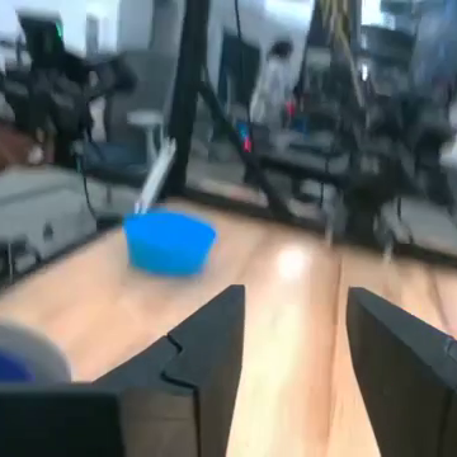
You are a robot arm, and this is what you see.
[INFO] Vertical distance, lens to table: 253 millimeters
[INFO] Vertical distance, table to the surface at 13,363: 50 millimeters
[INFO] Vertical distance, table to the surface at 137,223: 38 millimeters
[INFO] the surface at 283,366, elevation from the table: 0 millimeters
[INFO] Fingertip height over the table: 200 millimeters
